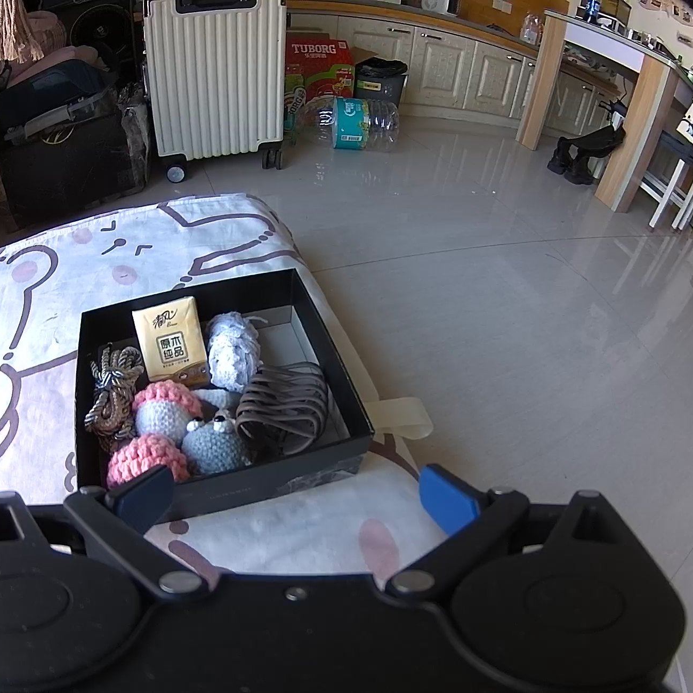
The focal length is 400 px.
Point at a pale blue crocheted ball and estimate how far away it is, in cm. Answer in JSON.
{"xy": [233, 349], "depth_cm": 31.3}
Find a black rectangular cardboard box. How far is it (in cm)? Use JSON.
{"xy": [233, 488], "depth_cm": 25.0}
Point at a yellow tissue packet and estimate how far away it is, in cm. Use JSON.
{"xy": [171, 347], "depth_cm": 31.3}
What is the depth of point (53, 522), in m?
0.07
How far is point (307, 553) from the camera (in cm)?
26.4
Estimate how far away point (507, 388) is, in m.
0.58
